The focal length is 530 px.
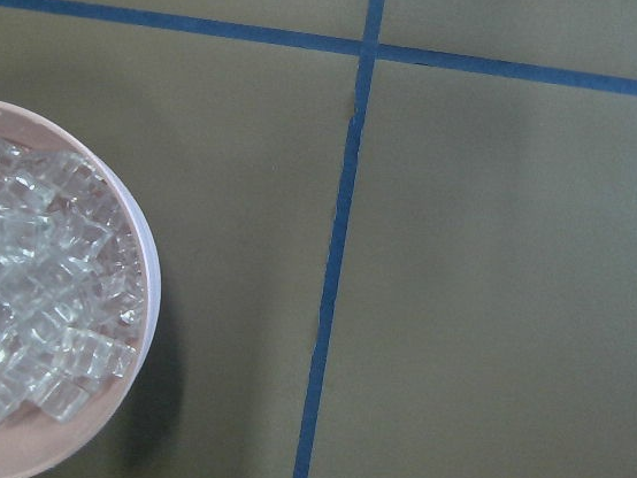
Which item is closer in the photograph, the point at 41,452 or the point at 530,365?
the point at 41,452

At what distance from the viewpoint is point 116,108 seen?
36.1cm

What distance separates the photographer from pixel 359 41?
35.2 centimetres

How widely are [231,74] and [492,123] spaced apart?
17.7cm

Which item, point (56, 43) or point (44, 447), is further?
point (56, 43)

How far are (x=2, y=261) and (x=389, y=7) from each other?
0.285 m

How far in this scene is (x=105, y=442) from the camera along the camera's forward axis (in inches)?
14.49

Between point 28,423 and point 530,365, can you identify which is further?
point 530,365

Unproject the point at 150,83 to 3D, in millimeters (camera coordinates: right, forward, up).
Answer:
(-114, 359, 106)

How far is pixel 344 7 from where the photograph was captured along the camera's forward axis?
351mm

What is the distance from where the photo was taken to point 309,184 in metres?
0.357

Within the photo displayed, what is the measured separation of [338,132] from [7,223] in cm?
20.7

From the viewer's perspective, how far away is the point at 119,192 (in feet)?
0.867

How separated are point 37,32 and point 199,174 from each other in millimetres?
148

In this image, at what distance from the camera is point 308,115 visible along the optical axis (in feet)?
1.165

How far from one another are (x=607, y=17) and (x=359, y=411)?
1.006 ft

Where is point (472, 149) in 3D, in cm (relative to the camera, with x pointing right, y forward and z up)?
(10.1, 35.1, 5.9)

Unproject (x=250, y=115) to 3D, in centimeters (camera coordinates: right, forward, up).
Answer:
(-4.6, 35.7, 8.3)

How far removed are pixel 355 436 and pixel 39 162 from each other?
0.869 feet

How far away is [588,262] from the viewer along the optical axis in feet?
1.148

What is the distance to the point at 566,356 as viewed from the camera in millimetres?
353
